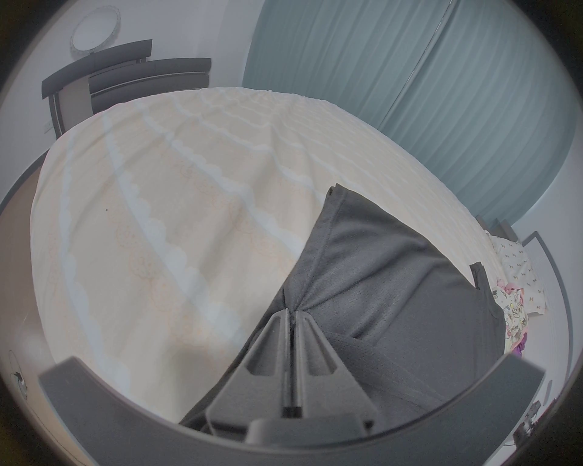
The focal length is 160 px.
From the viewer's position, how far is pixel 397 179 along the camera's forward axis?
1.092 feet

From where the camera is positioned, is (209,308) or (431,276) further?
(431,276)

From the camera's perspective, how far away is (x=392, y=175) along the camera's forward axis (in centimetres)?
33.4

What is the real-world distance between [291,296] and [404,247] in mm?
143

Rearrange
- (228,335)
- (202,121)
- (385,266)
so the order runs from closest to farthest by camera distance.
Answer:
1. (228,335)
2. (385,266)
3. (202,121)

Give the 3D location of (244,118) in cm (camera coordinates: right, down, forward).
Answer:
(-9.3, -23.3, 26.9)

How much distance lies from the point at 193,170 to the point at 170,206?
0.170ft

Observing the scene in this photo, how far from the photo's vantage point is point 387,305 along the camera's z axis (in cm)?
10.9

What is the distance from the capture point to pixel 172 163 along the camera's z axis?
0.14 m

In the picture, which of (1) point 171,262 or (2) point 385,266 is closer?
(1) point 171,262

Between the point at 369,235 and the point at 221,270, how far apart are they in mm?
139

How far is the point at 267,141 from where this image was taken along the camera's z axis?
204mm

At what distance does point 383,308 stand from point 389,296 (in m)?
0.01

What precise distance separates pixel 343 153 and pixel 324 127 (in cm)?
16.2

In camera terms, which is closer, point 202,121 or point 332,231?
point 332,231

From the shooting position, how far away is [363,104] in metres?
1.04

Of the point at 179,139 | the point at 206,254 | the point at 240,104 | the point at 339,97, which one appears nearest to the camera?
the point at 206,254

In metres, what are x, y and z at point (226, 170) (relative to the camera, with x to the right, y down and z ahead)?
(-0.067, -0.066, 0.153)

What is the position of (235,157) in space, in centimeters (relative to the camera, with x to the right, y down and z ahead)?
(-6.6, -9.0, 17.1)

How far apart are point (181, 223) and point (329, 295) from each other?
12.2 centimetres

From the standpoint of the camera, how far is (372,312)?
0.10 metres

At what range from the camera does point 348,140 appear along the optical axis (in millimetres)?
383

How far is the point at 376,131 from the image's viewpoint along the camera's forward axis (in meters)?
0.77
